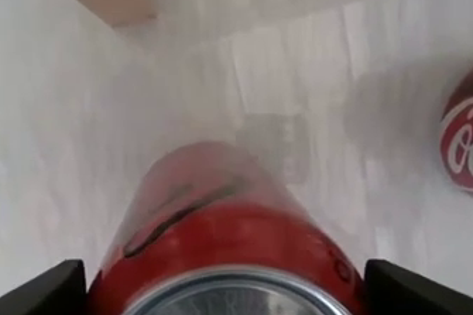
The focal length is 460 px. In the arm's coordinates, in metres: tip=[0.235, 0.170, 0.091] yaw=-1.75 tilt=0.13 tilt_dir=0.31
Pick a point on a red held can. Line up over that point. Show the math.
Red held can: at (226, 249)
Going straight down, the gripper lands at: (233, 281)
Offset right in the image: about -0.003 m
Offset up in the image: about 0.015 m
Image right, in the arm's axes = (cos(yaw), sin(yaw)) = (cos(-1.75), sin(-1.75)) = (-0.178, -0.984)
Image up, in the arm's axes = (-sin(yaw), cos(yaw)) = (0.984, -0.178)
Move = offset right * image right + offset up * image up = -0.003 * (-0.178, -0.984) + 0.015 * (0.984, -0.178) = (0.015, 0.000) m
New position = tip + move = (0.235, 0.170) + (0.015, 0.000) = (0.250, 0.170) m
Distance to move = sqrt(0.015^2 + 0.000^2) = 0.015 m
Lined up already (within 0.02 m)? 0.015 < 0.02, so yes
